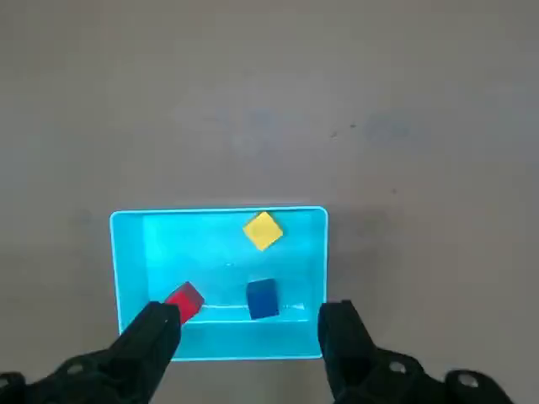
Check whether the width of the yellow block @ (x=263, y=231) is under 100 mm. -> Yes.
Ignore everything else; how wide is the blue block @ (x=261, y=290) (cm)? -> Approximately 4.8 cm.
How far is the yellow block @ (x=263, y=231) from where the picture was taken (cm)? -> Roughly 52.7 cm.
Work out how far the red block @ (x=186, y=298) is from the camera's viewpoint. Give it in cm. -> I'd estimate 54.5 cm.
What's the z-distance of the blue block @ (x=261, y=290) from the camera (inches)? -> Looks like 21.6 in.
